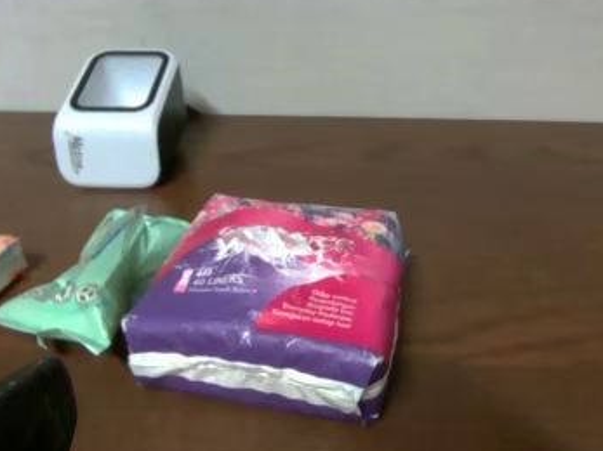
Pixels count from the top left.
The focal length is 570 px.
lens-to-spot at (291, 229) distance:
12.4 in
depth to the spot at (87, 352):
13.1 in
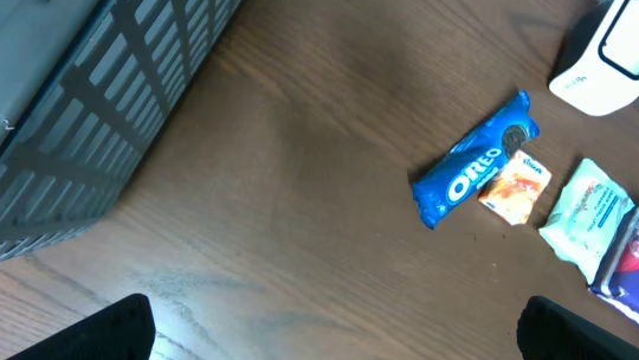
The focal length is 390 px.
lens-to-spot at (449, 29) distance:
18.2 in
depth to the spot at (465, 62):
18.1 in
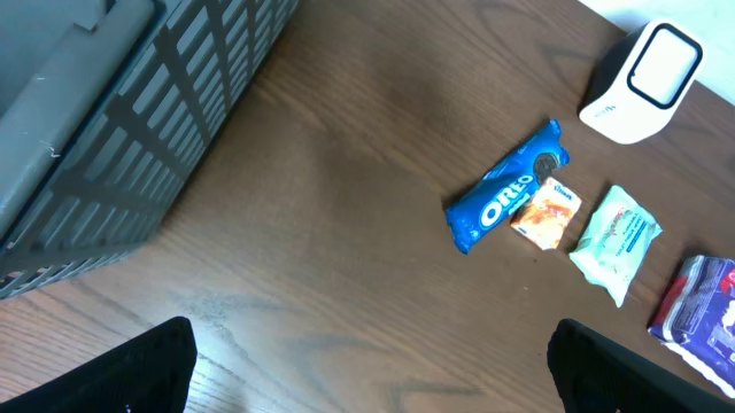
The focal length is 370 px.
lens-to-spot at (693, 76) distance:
17.2 in
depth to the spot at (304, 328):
14.9 in
